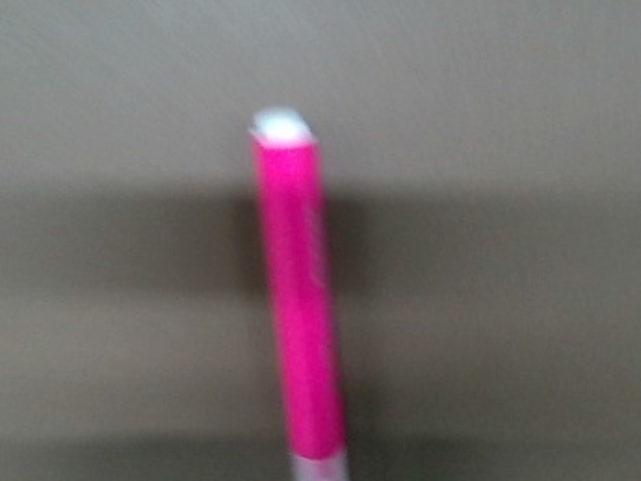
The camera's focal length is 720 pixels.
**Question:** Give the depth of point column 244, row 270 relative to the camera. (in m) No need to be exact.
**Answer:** 0.21 meters

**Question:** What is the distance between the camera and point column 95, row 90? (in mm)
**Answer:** 192 millimeters

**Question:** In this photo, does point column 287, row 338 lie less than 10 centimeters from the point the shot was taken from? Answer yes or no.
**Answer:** No

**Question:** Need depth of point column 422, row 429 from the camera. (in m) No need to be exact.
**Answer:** 0.22 meters

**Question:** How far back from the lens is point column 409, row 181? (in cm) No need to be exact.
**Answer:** 21 centimeters

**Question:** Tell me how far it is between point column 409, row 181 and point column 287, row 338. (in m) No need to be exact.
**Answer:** 0.06 meters

